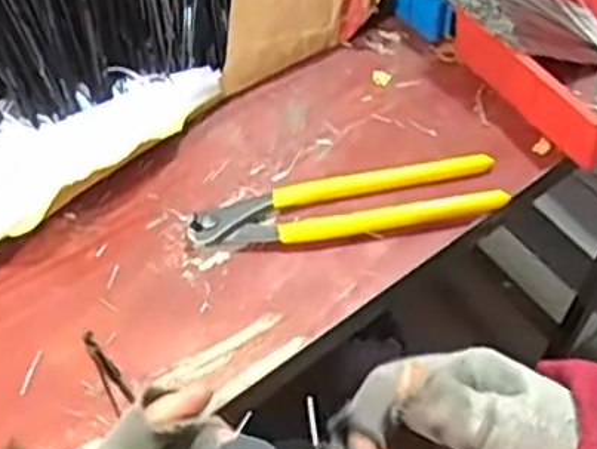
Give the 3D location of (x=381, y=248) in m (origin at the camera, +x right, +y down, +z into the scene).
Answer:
(0.052, 0.015, 0.534)

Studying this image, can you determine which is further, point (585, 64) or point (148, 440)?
point (585, 64)

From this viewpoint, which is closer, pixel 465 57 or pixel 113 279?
pixel 113 279

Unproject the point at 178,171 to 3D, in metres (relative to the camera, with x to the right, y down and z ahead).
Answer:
(-0.081, -0.036, 0.576)

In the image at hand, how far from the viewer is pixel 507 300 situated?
1.154m

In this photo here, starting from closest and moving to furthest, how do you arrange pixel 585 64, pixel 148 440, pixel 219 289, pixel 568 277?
pixel 148 440 → pixel 219 289 → pixel 585 64 → pixel 568 277

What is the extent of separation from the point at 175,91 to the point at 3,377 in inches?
8.42

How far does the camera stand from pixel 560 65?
569 mm

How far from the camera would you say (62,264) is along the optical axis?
0.542 m

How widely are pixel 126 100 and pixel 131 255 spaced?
0.376ft

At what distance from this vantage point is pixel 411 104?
59.1 cm

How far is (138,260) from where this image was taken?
53.9 centimetres

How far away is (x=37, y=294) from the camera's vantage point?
1.738ft

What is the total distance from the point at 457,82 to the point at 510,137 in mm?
55

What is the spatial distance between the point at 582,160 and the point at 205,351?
0.864 feet

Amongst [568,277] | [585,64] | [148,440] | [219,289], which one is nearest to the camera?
[148,440]

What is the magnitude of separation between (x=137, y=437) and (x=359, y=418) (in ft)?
0.269

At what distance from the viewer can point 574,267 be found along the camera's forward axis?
122.3 centimetres

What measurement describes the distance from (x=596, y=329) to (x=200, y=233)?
0.857 meters

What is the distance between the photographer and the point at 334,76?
0.611m

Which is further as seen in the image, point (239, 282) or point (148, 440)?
point (239, 282)

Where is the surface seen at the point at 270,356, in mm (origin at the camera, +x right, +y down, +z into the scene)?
(-16, 77, 499)

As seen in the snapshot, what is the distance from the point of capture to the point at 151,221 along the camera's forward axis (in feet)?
1.812
